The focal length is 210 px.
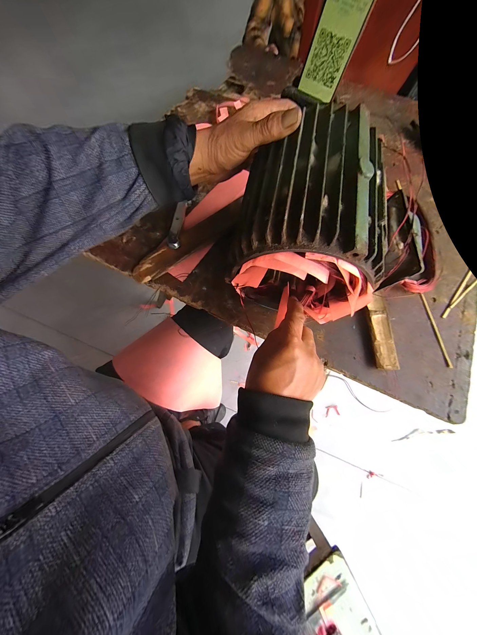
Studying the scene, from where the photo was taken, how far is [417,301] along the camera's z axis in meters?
0.36

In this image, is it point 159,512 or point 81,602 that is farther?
point 159,512

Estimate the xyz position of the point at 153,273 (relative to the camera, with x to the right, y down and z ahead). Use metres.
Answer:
(-0.147, -0.075, 0.356)

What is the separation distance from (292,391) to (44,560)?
22.8cm

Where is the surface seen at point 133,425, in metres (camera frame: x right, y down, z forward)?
(-0.116, 0.119, 0.227)

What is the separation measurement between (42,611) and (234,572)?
0.14 meters

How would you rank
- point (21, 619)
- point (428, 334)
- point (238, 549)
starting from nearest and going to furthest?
1. point (21, 619)
2. point (238, 549)
3. point (428, 334)

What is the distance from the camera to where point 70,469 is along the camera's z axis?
0.609 feet

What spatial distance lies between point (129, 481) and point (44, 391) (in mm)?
120

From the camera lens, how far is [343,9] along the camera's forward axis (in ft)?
1.08

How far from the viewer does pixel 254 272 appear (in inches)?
9.07

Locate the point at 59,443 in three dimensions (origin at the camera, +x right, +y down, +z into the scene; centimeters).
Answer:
(-16.8, 11.8, 19.3)

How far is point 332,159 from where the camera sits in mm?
217

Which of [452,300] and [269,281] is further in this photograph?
[452,300]

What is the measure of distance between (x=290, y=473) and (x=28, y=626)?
197 mm

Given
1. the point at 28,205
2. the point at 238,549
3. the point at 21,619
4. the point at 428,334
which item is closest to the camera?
the point at 21,619

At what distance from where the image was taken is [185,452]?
373 millimetres

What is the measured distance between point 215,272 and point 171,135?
0.19 meters

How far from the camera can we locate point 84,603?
5.14 inches

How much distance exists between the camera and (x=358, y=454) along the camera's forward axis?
0.86 meters

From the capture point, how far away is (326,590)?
1.397 ft

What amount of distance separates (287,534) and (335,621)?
0.49 m

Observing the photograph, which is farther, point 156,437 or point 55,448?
point 156,437
